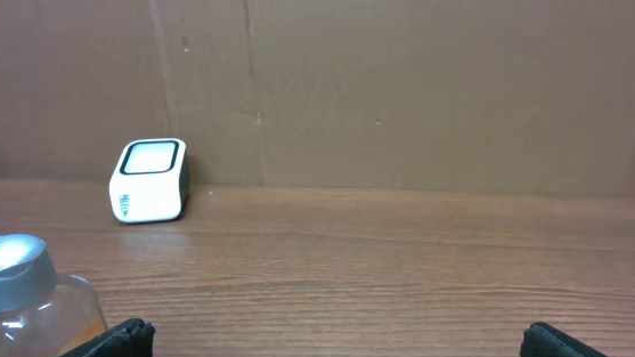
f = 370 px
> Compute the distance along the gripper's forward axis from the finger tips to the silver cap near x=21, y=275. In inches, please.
2.5 in along the approach axis.
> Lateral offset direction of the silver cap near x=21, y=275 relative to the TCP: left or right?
Left, I think.
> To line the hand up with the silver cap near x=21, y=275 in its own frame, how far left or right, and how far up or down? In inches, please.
It's 5.8 in left and 1.1 in down.
